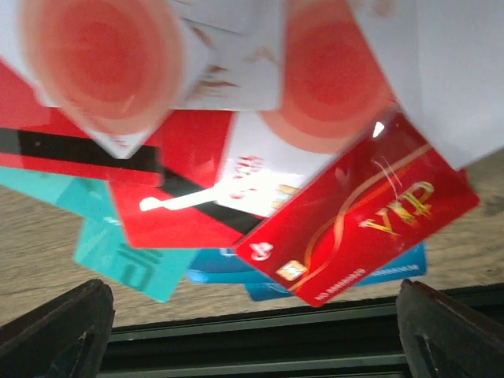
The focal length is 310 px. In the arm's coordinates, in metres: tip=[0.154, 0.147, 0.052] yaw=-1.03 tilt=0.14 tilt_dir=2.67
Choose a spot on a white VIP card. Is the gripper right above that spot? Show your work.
White VIP card: pixel (277, 168)
Where the gripper would land: (266, 225)
Offset right in the image ≈ 0.003 m
Offset up in the image ≈ 0.026 m
Image right, in the arm's axes = (cos(yaw), sin(yaw)) = (cos(-1.03), sin(-1.03)) = (0.515, -0.857)
Image up, in the arm's axes = (-sin(yaw), cos(yaw)) = (0.857, 0.515)
Move = offset right × image right + offset up × image up = 0.003 × (0.515, -0.857) + 0.026 × (0.857, 0.515) = (0.024, 0.011) m
New position = tip + move = (0.154, 0.147) + (0.024, 0.011) = (0.178, 0.158) m
Distance to move = √(0.024² + 0.011²) = 0.026 m
Lined up (within 0.02 m)? 0.026 ≥ 0.02, so no
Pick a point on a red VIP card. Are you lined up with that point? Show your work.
Red VIP card: pixel (390, 192)
Where the gripper would land: (266, 225)
Offset right in the image ≈ 0.047 m
Offset up in the image ≈ 0.017 m
Image right, in the arm's axes = (cos(yaw), sin(yaw)) = (cos(-1.03), sin(-1.03)) = (0.515, -0.857)
Image up, in the arm's axes = (-sin(yaw), cos(yaw)) = (0.857, 0.515)
Move = offset right × image right + offset up × image up = 0.047 × (0.515, -0.857) + 0.017 × (0.857, 0.515) = (0.039, -0.032) m
New position = tip + move = (0.154, 0.147) + (0.039, -0.032) = (0.193, 0.115) m
Distance to move = √(0.039² + (-0.032)²) = 0.050 m
Lined up (within 0.02 m)? 0.050 ≥ 0.02, so no
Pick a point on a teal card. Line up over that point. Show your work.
Teal card: pixel (153, 272)
Where the gripper would land: (266, 225)
Offset right in the image ≈ -0.058 m
Offset up in the image ≈ -0.037 m
Image right, in the arm's axes = (cos(yaw), sin(yaw)) = (cos(-1.03), sin(-1.03)) = (0.515, -0.857)
Image up, in the arm's axes = (-sin(yaw), cos(yaw)) = (0.857, 0.515)
Move = offset right × image right + offset up × image up = -0.058 × (0.515, -0.857) + (-0.037) × (0.857, 0.515) = (-0.062, 0.031) m
New position = tip + move = (0.154, 0.147) + (-0.062, 0.031) = (0.092, 0.178) m
Distance to move = √((-0.062)² + 0.031²) = 0.069 m
Already lined up (within 0.02 m)? 0.069 ≥ 0.02, so no
